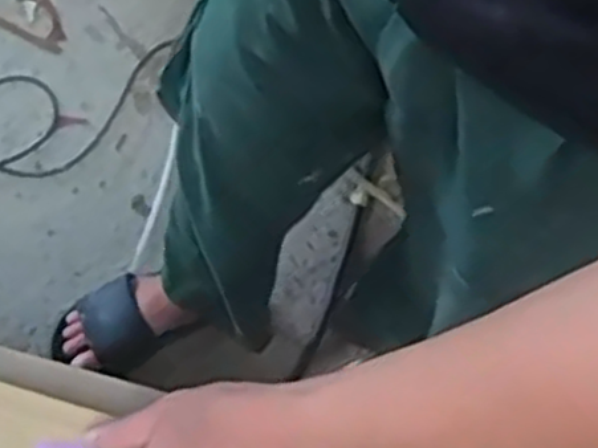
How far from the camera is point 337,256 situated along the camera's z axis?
1364 millimetres

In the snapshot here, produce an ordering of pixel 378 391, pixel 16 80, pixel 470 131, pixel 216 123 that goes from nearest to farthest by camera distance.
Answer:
pixel 378 391
pixel 470 131
pixel 216 123
pixel 16 80

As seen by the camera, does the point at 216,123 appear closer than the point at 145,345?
Yes

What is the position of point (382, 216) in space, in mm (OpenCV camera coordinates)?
(115, -10, 1388)

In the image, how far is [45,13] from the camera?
143.8 centimetres

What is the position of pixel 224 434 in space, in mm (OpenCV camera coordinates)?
(-36, 100, 460)

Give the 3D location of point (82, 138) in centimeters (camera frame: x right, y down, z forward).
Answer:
(-31.3, -12.4, 136.9)

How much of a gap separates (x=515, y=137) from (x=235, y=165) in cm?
31.1

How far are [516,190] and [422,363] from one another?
5.98 inches

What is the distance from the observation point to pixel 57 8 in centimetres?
144.4

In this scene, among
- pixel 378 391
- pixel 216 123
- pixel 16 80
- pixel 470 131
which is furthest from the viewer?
pixel 16 80

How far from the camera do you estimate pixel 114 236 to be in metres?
1.32

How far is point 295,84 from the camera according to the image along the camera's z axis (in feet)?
2.27

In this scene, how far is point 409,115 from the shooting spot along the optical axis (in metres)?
0.56

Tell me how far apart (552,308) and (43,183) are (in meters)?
1.06

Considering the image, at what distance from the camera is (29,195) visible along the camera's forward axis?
1.33m

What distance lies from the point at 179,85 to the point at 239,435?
16.15 inches

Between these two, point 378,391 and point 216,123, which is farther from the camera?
point 216,123

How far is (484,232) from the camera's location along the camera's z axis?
0.59 metres

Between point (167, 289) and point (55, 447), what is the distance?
26.58 inches

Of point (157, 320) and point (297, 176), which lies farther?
point (157, 320)

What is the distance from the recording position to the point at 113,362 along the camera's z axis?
47.76 inches

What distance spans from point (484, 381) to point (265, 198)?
43.4cm
